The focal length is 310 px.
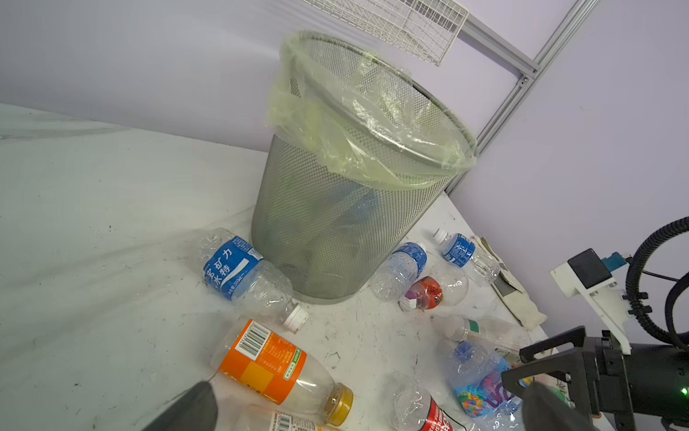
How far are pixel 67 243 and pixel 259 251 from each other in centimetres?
21.5

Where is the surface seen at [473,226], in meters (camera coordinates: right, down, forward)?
(0.411, 0.033, 0.942)

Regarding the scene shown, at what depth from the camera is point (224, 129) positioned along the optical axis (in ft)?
2.140

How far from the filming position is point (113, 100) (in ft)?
1.832

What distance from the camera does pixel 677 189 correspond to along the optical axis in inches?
21.57

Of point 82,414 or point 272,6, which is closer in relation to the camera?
point 82,414

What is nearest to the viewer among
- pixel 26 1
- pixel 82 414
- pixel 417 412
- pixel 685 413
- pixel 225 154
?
pixel 685 413

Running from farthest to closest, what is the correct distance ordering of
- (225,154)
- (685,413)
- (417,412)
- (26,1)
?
(225,154) > (26,1) > (417,412) > (685,413)

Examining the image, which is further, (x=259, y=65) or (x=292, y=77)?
(x=259, y=65)

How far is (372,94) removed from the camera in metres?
0.491

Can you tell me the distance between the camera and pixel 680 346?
0.762 feet

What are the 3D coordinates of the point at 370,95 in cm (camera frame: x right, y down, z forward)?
(4.4, -17.8, 49.3)

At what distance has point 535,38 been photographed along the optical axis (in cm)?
73.3

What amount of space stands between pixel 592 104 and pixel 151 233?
0.923m

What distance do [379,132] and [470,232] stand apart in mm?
679

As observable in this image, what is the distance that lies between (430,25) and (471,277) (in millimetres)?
512

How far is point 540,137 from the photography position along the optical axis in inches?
30.80

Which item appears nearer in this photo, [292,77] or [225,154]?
[292,77]

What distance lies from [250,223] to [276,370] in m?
0.264

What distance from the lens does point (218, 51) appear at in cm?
55.7

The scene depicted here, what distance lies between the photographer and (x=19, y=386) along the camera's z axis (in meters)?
0.292

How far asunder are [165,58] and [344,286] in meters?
0.455

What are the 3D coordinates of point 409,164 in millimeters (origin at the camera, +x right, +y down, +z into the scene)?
(63, -45, 292)
